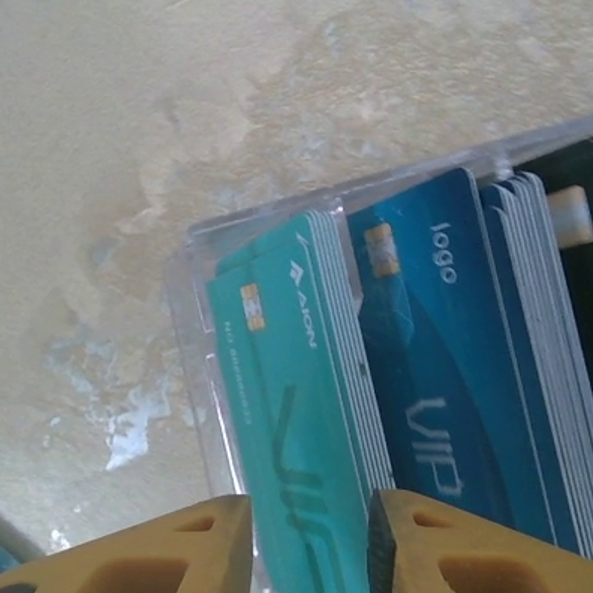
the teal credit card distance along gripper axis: 36 millimeters.
